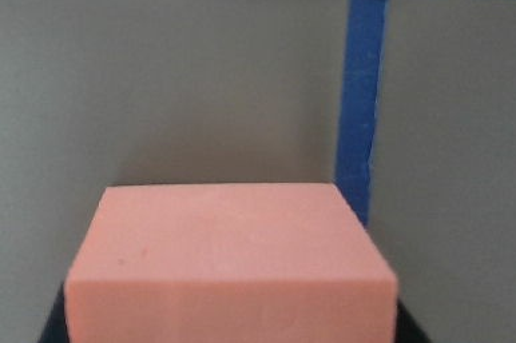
The orange block: nearer than 8 cm to the end effector's fingertips? Format: JSON
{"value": true}

